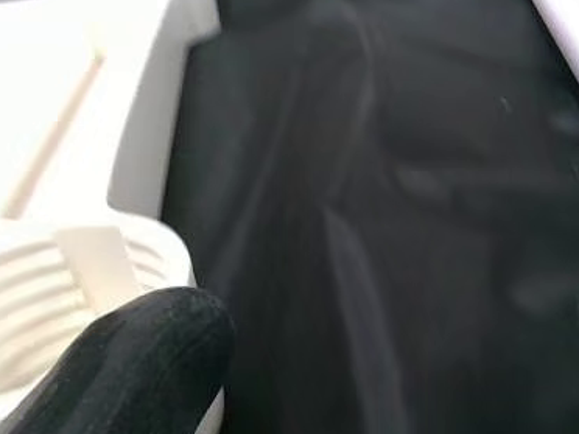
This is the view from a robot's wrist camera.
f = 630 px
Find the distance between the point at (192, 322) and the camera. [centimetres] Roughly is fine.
9
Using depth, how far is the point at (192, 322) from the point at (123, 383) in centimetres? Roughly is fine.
2
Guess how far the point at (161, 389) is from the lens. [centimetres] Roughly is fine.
8
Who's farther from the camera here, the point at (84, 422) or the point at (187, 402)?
point at (187, 402)
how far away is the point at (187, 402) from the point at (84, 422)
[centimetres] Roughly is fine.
2
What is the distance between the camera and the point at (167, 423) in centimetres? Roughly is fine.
8
